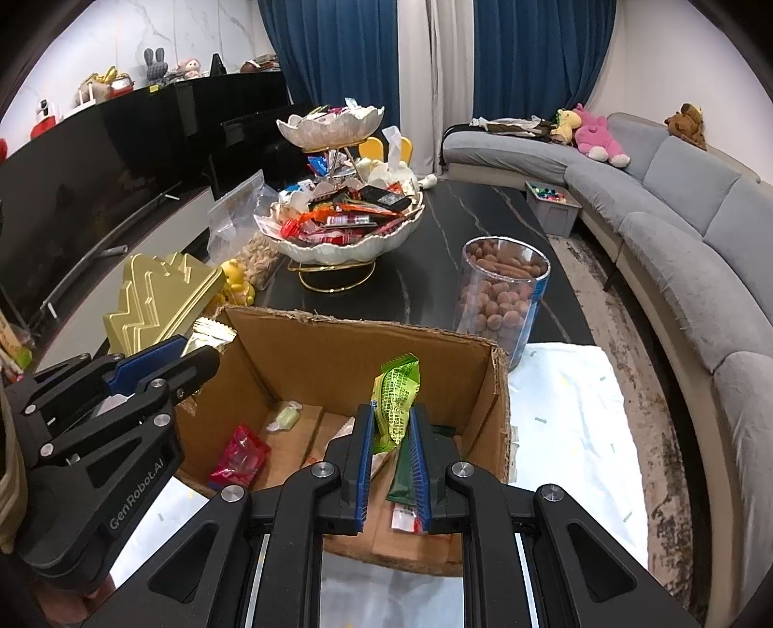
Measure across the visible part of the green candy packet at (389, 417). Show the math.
Physical size ≈ 4.1 cm
Endpoints: (383, 451), (402, 356)
Size in the image = √((402 − 383)² + (451 − 356)²) = 97 px
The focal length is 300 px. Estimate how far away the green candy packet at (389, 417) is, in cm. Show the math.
Depth = focal length × physical size ÷ size in the image = 300 × 4.1 ÷ 97 = 12.7 cm
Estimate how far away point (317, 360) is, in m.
0.250
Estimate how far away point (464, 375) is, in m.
0.219
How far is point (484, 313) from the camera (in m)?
0.302
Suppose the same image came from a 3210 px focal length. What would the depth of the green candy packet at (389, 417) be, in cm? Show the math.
Depth = focal length × physical size ÷ size in the image = 3210 × 4.1 ÷ 97 = 135.7 cm
